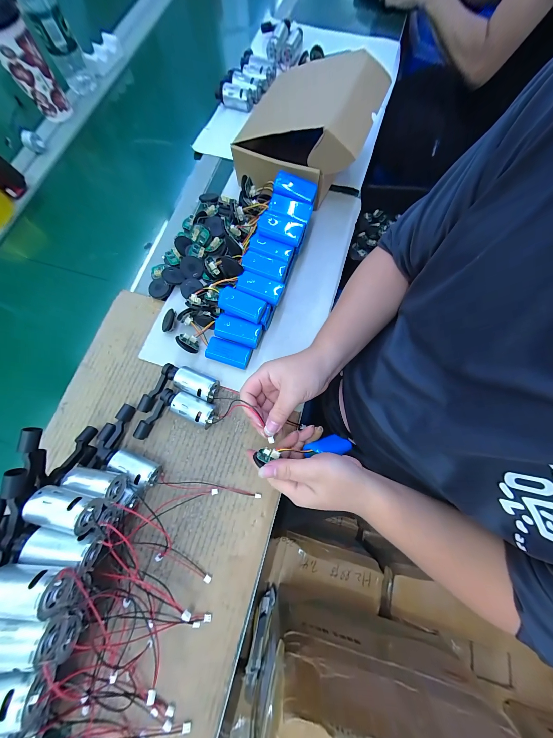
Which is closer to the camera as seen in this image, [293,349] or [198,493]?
[198,493]

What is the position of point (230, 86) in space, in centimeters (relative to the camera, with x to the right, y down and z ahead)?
(-10.0, -61.2, 52.2)

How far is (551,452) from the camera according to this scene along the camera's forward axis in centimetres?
16.4

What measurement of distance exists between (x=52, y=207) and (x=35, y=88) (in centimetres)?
20.9

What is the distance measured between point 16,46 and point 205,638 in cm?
100.5

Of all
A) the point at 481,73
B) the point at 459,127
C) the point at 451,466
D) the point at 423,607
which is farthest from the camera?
the point at 459,127

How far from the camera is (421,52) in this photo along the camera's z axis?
844mm

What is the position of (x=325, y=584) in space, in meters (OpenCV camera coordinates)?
(0.109, 0.475, 0.530)

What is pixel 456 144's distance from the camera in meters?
0.703

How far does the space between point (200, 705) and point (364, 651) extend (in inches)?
10.05

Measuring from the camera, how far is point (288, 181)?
38.5 centimetres

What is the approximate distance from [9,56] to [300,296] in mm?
695

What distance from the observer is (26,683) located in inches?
7.81

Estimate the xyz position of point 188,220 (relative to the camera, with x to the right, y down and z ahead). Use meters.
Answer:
(-0.167, -0.280, 0.456)

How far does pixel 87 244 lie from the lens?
0.694 metres

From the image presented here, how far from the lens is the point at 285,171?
1.300 feet

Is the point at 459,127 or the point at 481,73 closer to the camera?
the point at 481,73

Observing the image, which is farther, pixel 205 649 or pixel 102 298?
pixel 102 298

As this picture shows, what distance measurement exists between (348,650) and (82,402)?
559 millimetres

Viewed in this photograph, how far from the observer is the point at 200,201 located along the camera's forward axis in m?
0.468

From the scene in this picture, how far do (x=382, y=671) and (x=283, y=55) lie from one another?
1202mm

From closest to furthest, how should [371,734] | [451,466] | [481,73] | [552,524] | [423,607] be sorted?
[552,524] < [451,466] < [371,734] < [423,607] < [481,73]

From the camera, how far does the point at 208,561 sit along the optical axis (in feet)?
1.032
